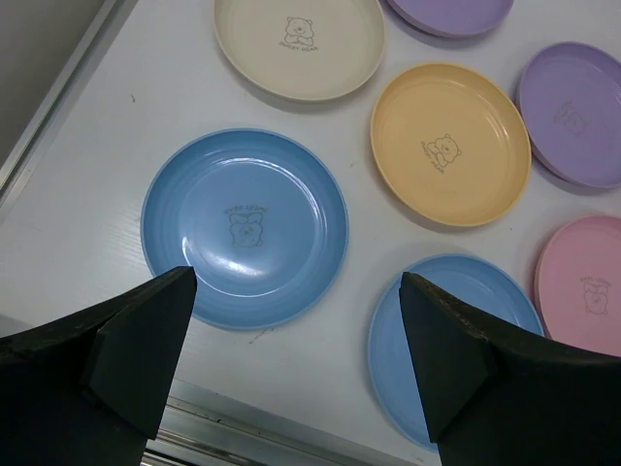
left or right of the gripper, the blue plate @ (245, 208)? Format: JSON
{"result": "left"}
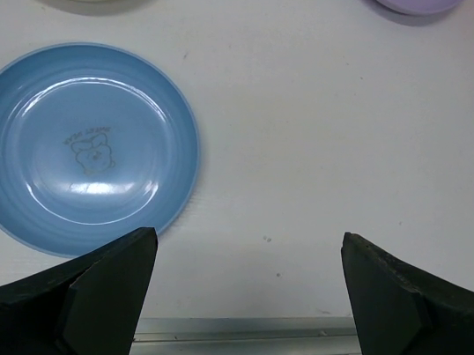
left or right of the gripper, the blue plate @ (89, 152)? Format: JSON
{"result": "left"}
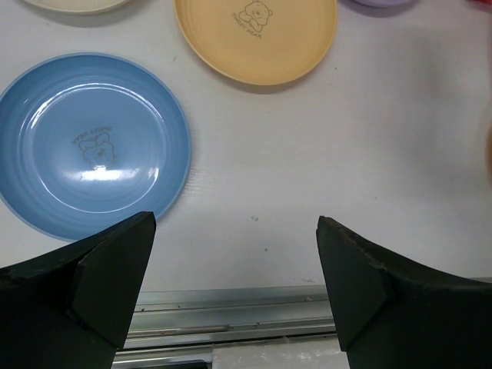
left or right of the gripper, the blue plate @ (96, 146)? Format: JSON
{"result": "left"}
